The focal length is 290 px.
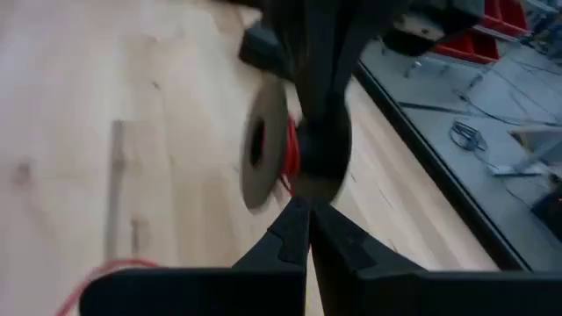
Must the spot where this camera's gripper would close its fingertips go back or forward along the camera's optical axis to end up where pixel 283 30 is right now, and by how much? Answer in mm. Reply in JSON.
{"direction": "forward", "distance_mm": 58}

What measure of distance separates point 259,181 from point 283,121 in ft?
0.102

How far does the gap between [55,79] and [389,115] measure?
40.8 cm

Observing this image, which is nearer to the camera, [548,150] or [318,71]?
[318,71]

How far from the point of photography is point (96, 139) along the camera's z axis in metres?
0.233

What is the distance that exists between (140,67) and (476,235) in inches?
16.58

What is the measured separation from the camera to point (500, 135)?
2626 millimetres

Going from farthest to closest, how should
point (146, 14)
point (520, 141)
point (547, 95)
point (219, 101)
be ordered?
point (547, 95), point (520, 141), point (146, 14), point (219, 101)

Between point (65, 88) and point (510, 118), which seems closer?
point (65, 88)

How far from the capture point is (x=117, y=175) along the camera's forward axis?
0.714 feet

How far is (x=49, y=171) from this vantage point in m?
0.202

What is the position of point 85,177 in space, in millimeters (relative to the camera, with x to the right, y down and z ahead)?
(-145, 13, 208)

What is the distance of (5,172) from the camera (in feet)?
0.628

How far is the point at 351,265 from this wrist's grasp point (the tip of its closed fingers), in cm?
4.9

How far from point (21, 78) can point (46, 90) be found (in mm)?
24

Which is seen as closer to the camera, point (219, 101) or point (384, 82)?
point (219, 101)

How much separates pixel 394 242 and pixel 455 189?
12.9 cm

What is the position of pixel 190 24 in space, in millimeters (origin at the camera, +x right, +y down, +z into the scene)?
(-136, -199, 415)

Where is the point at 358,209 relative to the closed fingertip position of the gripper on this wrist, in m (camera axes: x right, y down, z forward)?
(0.066, 0.031, 0.174)

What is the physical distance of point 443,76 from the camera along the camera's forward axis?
10.388 feet

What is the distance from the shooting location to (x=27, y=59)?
0.264 meters

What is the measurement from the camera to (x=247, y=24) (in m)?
0.485

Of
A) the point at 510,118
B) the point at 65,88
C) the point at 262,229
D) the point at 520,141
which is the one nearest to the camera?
the point at 262,229

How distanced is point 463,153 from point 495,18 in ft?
4.809

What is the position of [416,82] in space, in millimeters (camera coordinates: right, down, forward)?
(1316, -761, 2771)

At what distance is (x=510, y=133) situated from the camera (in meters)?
2.744

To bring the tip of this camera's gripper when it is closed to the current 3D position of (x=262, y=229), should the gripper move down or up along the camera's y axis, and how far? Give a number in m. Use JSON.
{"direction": "down", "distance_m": 0.038}
